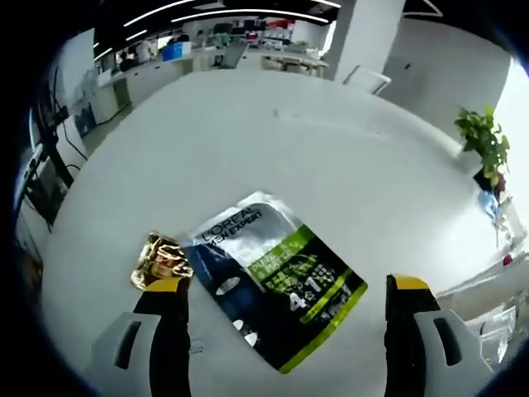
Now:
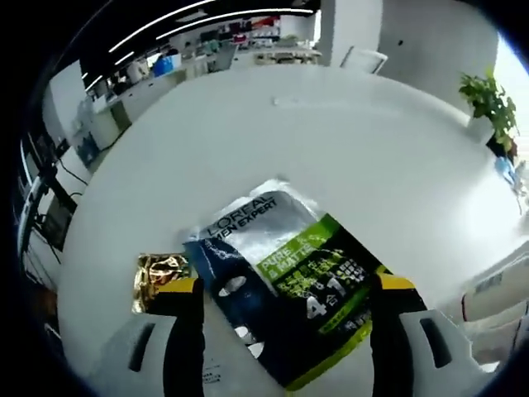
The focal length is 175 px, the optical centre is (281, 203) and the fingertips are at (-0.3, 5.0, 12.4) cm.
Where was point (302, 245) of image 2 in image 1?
[284, 250]
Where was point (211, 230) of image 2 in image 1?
[205, 236]
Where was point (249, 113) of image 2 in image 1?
[249, 122]
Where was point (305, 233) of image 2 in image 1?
[286, 241]
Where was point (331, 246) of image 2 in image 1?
[307, 252]
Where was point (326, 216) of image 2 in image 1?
[302, 226]
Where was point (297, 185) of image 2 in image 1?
[283, 197]
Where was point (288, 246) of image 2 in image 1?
[272, 252]
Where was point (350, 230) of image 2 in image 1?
[324, 240]
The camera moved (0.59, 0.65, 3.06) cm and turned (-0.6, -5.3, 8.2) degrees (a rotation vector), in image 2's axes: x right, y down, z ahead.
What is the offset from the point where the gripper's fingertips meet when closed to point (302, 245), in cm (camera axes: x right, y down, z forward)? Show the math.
Same point in image 1: (284, 250)
Lens distortion: small
Corrected for the turn = (284, 250) rotated by (0.6, 5.3, -8.2) degrees = (307, 246)
Shift in x = 307 − 302 = 5 px, too small to triangulate
Depth ≈ 13.4 cm
Right of the camera = (x − centre x) × depth ÷ focal length = (302 − 281) × 13.4 ÷ 175 = 1.6 cm
Down from the camera = (y − centre y) × depth ÷ focal length = (245 − 203) × 13.4 ÷ 175 = 3.2 cm
From the fingertips = (right, down, depth) − fingertips = (1.6, 3.2, 13.4) − (-0.3, 5.0, 12.4) = (1.9, -1.8, 1.0) cm
Is that point where the fingertips would close? maybe
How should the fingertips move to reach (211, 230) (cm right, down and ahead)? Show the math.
Same point in image 1: (205, 236)
Lens distortion: small
Corrected for the turn = (205, 236) rotated by (0.6, 5.3, -8.2) degrees = (229, 242)
Shift in x = 229 − 211 = 18 px
Pixels from centre = 229 − 281 = -52 px
Depth = (focal length × move right − pixels from centre × move ahead) ÷ shift = (175 × 0.59 − (-52) × 3.06) ÷ 18 = (103.25 − (-159.12)) ÷ 18 = 262.37 ÷ 18 = 14.6 cm
Right of the camera ≈ -6.3 cm
Down from the camera ≈ 2.4 cm
From the fingertips = (right, down, depth) − fingertips = (-6.3, 2.4, 14.6) − (-0.3, 5.0, 12.4) = (-6.0, -2.6, 2.2) cm
Is that point where the fingertips would close? no
